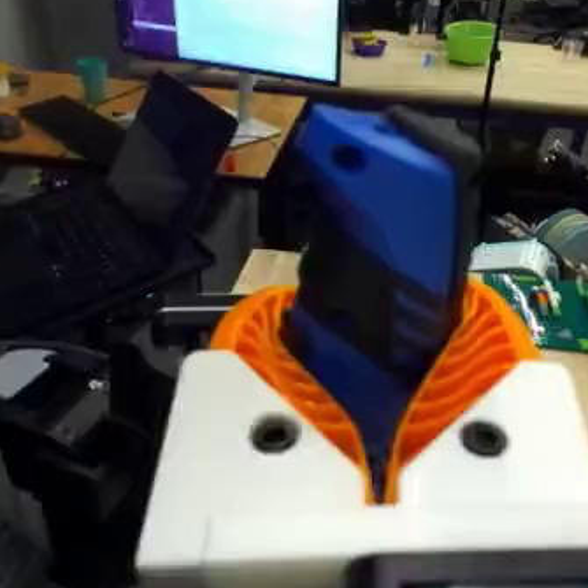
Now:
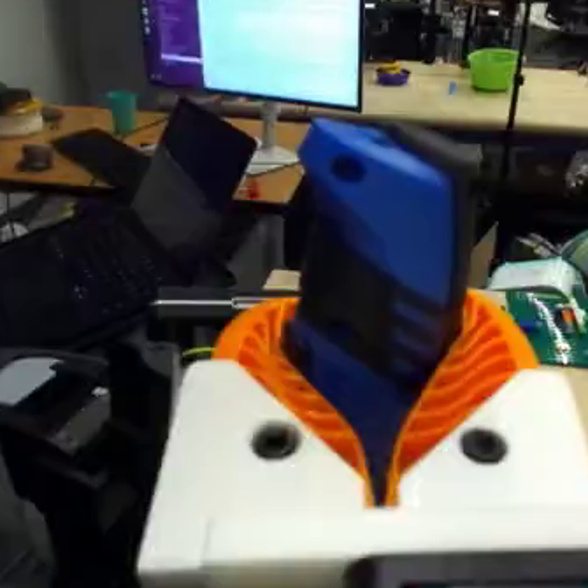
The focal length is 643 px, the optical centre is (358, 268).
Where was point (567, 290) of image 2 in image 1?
[542, 272]
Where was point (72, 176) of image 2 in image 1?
[43, 146]
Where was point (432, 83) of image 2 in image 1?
[408, 54]
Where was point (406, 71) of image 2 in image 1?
[382, 41]
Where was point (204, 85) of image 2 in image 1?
[178, 53]
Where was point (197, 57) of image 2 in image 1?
[171, 24]
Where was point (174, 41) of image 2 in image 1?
[147, 7]
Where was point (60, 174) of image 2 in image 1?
[30, 144]
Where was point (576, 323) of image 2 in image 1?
[550, 306]
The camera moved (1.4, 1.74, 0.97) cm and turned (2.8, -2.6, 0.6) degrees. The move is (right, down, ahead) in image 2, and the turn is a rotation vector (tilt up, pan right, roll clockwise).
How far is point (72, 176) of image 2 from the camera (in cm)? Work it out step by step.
In image 1: (43, 146)
Lens distortion: small
With the camera's turn undone = (43, 146) rotated by (-2.8, 2.6, -0.6) degrees = (80, 184)
Shift in x = 80 - 72 = 8 px, too small to triangulate
Depth ≈ 171.2 cm
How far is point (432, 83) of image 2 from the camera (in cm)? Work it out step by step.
In image 1: (408, 54)
Lens distortion: small
With the camera's turn undone = (408, 54) rotated by (-2.8, 2.6, -0.6) degrees = (434, 87)
Shift in y = 87 - 83 = 4 px, too small to triangulate
Depth ≈ 315.7 cm
